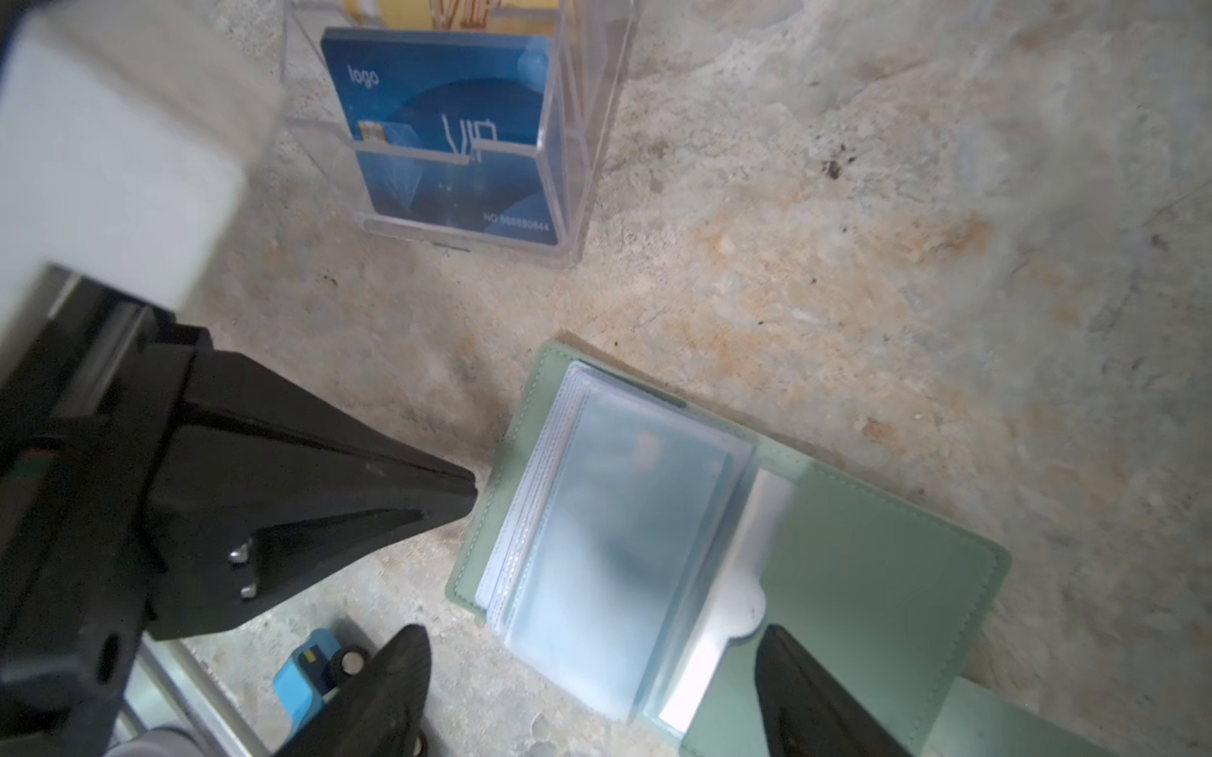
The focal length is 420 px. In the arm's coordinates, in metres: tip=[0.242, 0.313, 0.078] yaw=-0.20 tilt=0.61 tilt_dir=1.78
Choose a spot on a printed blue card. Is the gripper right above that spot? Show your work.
Printed blue card: pixel (445, 131)
Spot straight below the gripper: (622, 578)
Gap right in the picture ~ -0.056 m
Gap up in the picture ~ 0.145 m
Picture right, in the arm's axes = (cos(yaw), sin(yaw)) = (cos(-0.20), sin(-0.20)) = (0.980, -0.199)
Picture up, in the arm's axes = (-sin(yaw), cos(yaw)) = (0.199, 0.980)
Move = gap right * picture right + gap up * picture up = -0.056 * (0.980, -0.199) + 0.145 * (0.199, 0.980) = (-0.026, 0.153) m
Target = tip + move = (0.242, 0.313) + (-0.026, 0.153) = (0.216, 0.466) m
Length of the move = sqrt((-0.026)**2 + 0.153**2) = 0.155 m
Lined up (within 0.02 m)? 0.155 >= 0.02, so no
